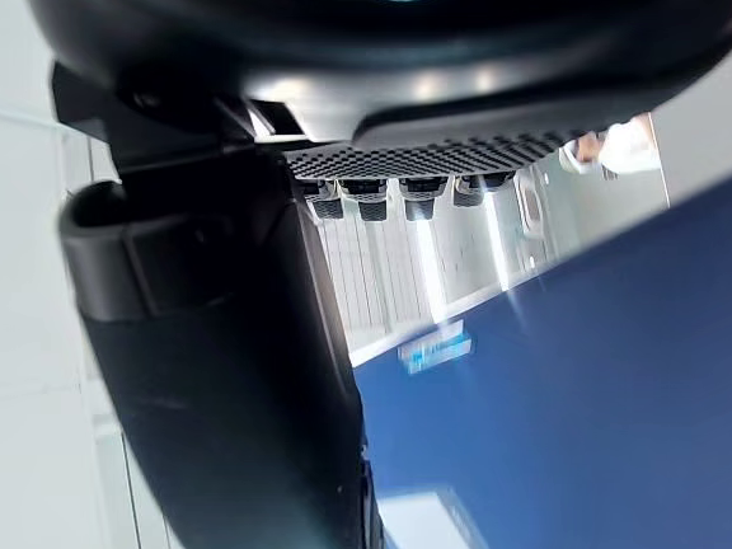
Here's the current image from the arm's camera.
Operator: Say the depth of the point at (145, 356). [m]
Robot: 0.049 meters
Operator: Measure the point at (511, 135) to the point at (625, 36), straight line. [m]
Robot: 0.020 meters
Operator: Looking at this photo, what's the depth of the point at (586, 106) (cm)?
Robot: 4.9 centimeters
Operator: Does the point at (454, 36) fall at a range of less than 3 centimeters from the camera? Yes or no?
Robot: No
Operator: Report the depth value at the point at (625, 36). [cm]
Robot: 4.1 centimeters
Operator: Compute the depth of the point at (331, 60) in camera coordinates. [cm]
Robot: 4.3 centimeters
